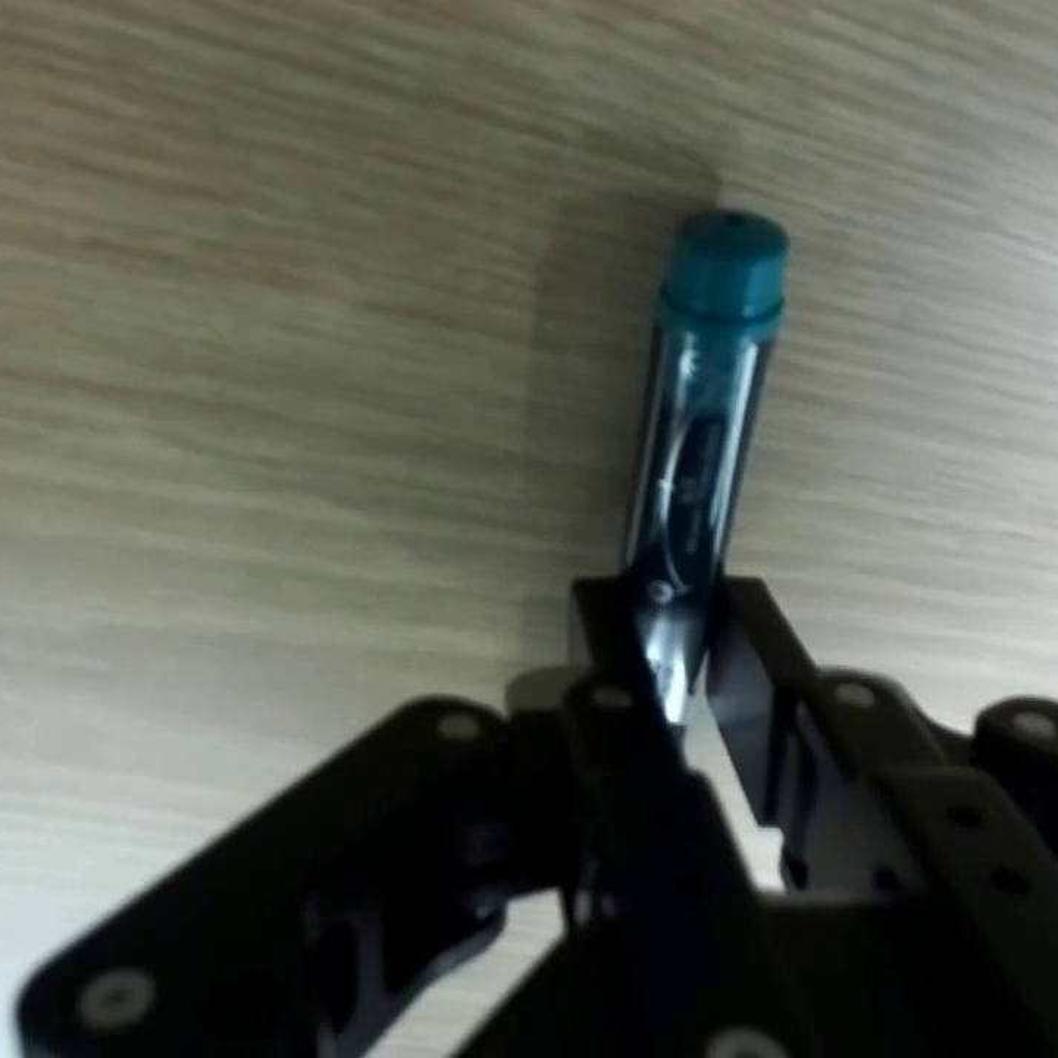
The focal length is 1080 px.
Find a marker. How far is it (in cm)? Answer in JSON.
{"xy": [719, 296], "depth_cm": 12.8}
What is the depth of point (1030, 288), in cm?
14.6
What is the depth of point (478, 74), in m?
0.119
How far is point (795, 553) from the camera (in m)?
0.175
